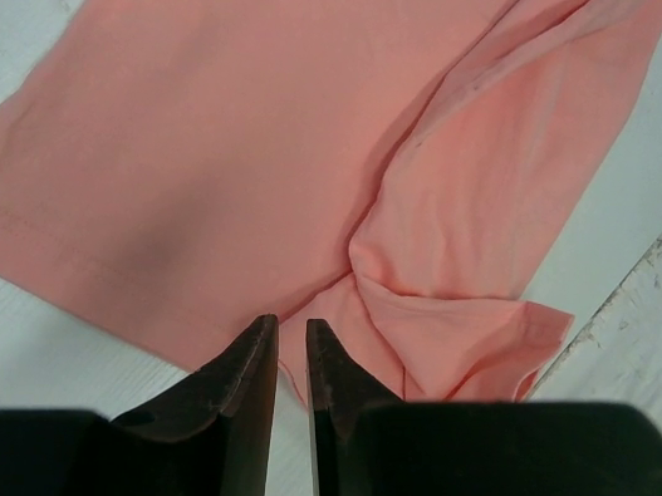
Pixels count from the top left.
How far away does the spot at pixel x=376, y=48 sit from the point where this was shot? 25.7 centimeters.
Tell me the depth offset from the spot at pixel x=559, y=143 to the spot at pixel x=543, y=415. -27.7 centimeters.
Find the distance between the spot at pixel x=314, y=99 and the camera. 24.8 centimeters.
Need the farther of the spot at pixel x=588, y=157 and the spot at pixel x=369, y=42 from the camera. The spot at pixel x=588, y=157.
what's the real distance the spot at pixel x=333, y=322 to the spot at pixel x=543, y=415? 23.5 centimeters.
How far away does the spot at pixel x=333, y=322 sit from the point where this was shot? 26.7 centimeters.
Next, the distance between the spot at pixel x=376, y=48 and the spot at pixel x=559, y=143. 13.6 centimeters.
